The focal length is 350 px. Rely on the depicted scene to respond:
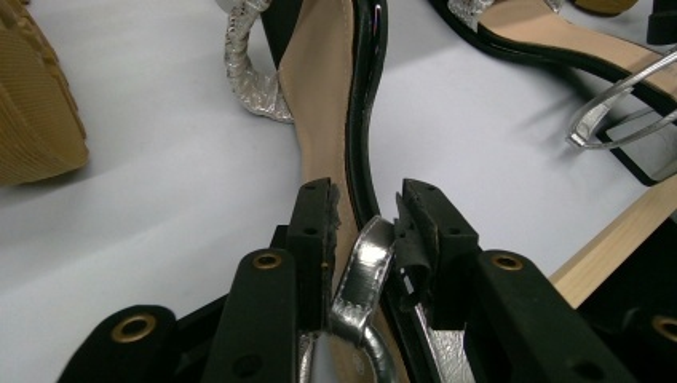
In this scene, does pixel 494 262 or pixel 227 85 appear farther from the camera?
pixel 227 85

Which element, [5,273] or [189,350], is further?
[5,273]

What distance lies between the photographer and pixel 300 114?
184mm

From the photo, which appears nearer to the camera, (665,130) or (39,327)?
(39,327)

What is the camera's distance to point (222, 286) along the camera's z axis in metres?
0.157

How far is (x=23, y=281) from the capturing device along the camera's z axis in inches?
5.63

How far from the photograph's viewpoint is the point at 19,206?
0.156m

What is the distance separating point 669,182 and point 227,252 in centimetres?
30.2

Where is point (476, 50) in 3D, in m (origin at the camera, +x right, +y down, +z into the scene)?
(0.108, -0.111, 0.270)

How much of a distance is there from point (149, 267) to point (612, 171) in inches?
11.41

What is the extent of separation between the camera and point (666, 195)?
0.788 ft

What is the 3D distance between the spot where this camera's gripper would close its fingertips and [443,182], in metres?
0.107

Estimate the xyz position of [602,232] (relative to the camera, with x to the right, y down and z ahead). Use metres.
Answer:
(0.163, 0.025, 0.212)

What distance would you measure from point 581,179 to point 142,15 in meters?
0.307

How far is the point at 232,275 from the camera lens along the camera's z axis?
0.160m

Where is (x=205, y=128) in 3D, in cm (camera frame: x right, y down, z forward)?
(-7.4, -3.5, 19.3)

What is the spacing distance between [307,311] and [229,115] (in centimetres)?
15.1

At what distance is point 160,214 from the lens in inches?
6.55

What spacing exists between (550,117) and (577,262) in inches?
4.32

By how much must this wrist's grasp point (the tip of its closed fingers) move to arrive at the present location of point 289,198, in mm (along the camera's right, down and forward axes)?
(-35, -4, 69)

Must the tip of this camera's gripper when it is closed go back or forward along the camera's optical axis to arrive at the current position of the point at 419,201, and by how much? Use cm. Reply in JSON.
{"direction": "back", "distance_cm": 2.0}

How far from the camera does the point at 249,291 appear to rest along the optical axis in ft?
0.206

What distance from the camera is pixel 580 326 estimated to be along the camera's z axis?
54mm

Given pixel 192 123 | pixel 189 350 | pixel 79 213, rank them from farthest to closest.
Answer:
pixel 192 123 > pixel 79 213 > pixel 189 350

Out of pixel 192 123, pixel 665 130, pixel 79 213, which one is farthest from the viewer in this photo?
pixel 665 130

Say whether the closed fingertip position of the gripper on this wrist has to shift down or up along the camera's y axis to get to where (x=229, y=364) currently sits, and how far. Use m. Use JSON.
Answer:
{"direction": "down", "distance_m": 0.017}

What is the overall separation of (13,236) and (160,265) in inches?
2.48
